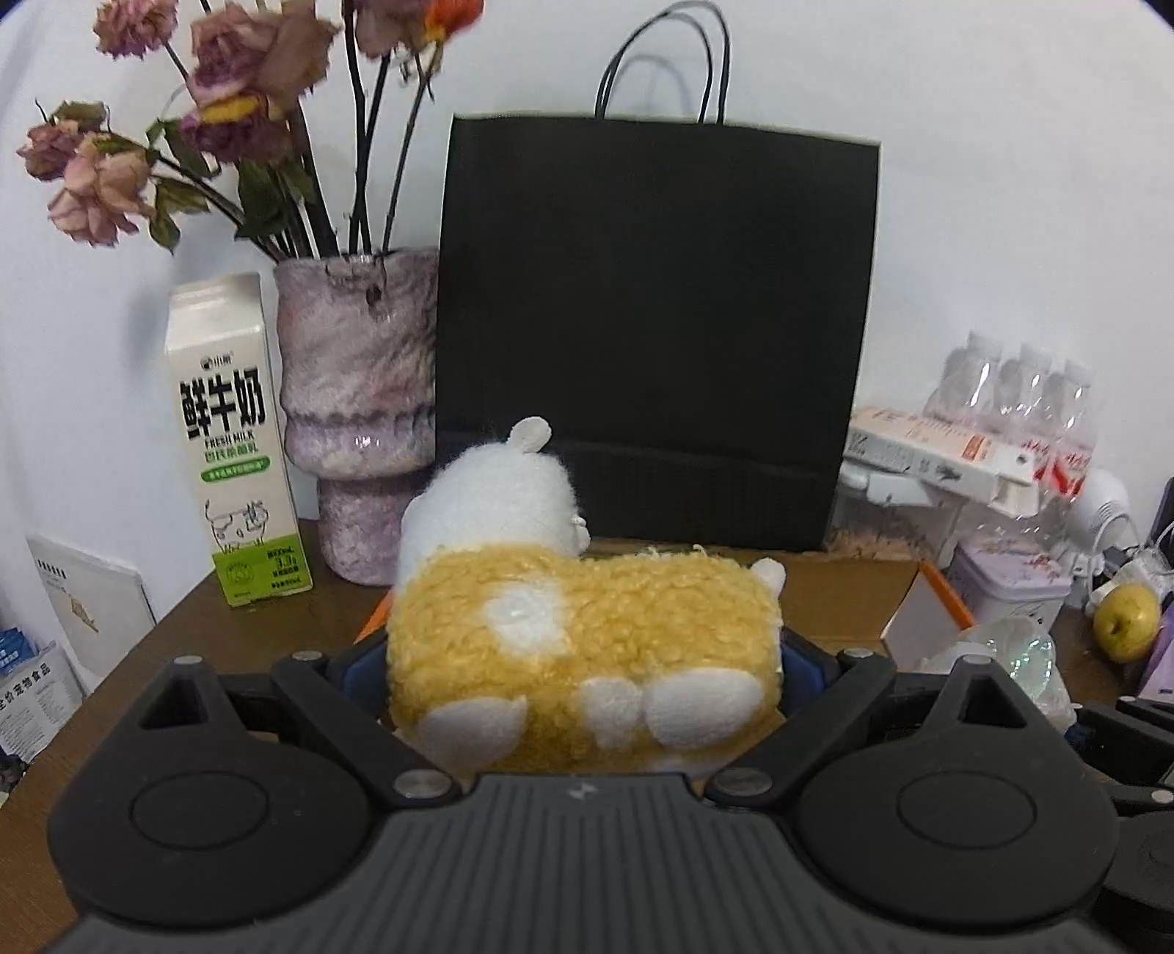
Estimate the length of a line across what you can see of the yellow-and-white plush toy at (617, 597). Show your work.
True span ≈ 8.6 cm
Edge pixels: (396, 597), (778, 597)
Span in pixels = 778 - 396 = 382 px
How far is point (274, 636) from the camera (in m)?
0.324
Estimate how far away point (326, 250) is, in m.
0.294
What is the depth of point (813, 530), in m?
0.324
